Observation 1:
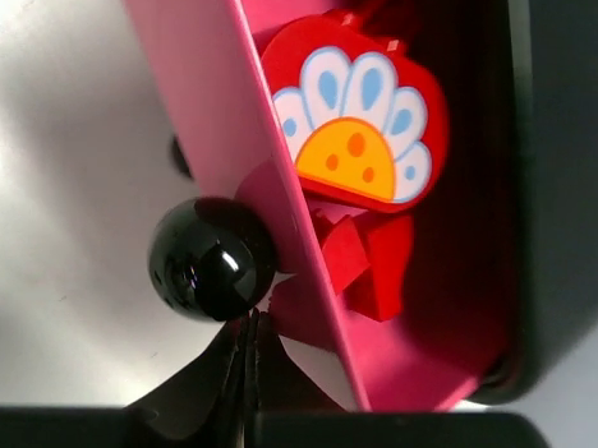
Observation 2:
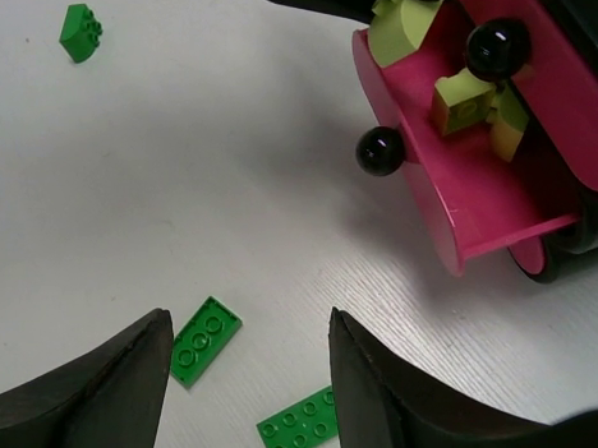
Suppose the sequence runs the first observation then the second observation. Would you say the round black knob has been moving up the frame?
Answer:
yes
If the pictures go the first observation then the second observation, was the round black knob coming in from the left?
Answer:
yes
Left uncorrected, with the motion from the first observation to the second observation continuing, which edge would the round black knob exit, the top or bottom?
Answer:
top
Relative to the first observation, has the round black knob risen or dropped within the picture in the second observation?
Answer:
risen
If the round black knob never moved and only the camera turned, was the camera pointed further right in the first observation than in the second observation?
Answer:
yes
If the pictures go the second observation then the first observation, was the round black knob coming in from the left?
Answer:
no
